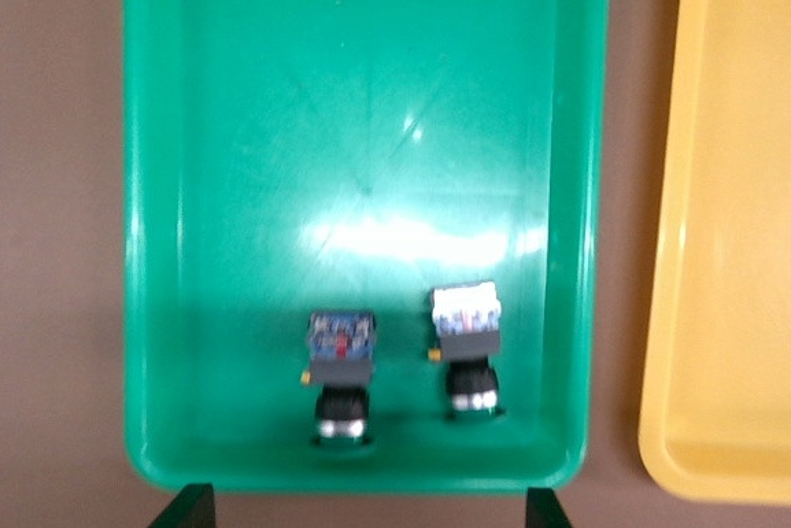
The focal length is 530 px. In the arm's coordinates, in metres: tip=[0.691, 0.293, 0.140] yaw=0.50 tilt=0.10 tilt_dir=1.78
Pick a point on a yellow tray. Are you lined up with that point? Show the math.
Yellow tray: at (743, 401)
Going straight down, the gripper lands at: (382, 406)
Gap right in the picture ≈ 0.219 m
Gap up in the picture ≈ -0.001 m
Picture right, in the arm's axes = (cos(yaw), sin(yaw)) = (cos(0.50), sin(0.50)) = (0.878, 0.479)
Picture up, in the arm's axes = (-sin(yaw), cos(yaw)) = (-0.479, 0.878)
Move = gap right × picture right + gap up × picture up = 0.219 × (0.878, 0.479) + (-0.001) × (-0.479, 0.878) = (0.193, 0.104) m
Target = tip + move = (0.691, 0.293) + (0.193, 0.104) = (0.884, 0.397) m
Distance to move = √(0.193² + 0.104²) = 0.219 m
Lined up (within 0.02 m)? 0.219 ≥ 0.02, so no
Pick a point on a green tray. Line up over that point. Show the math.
Green tray: at (350, 141)
Going straight down, the gripper lands at: (382, 406)
Gap right in the picture ≈ -0.017 m
Gap up in the picture ≈ 0.152 m
Picture right, in the arm's axes = (cos(yaw), sin(yaw)) = (cos(0.50), sin(0.50)) = (0.878, 0.479)
Picture up, in the arm's axes = (-sin(yaw), cos(yaw)) = (-0.479, 0.878)
Move = gap right × picture right + gap up × picture up = -0.017 × (0.878, 0.479) + 0.152 × (-0.479, 0.878) = (-0.088, 0.125) m
Target = tip + move = (0.691, 0.293) + (-0.088, 0.125) = (0.603, 0.418) m
Distance to move = √((-0.088)² + 0.125²) = 0.153 m
Lined up before moving (within 0.02 m)? 0.153 ≥ 0.02, so no
